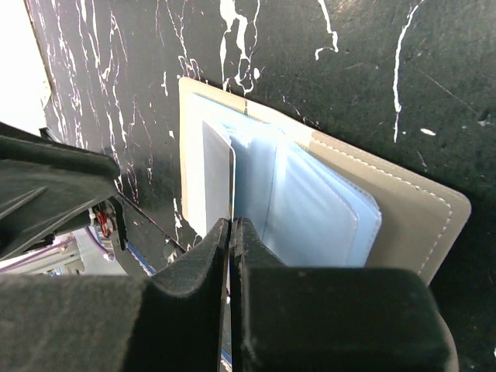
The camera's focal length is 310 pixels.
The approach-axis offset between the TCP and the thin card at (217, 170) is 2.8 centimetres.
